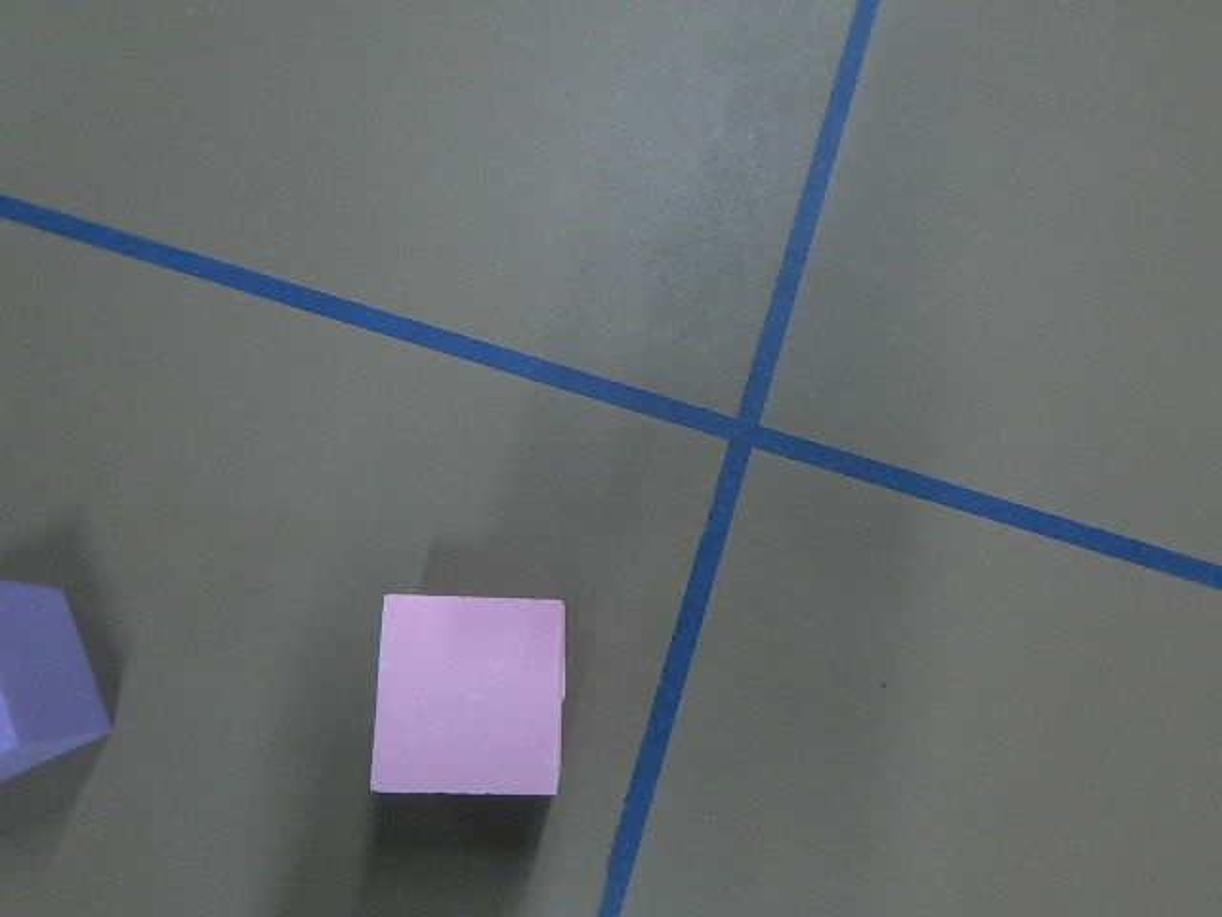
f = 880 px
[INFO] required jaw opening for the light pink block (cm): 6
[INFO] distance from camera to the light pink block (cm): 29
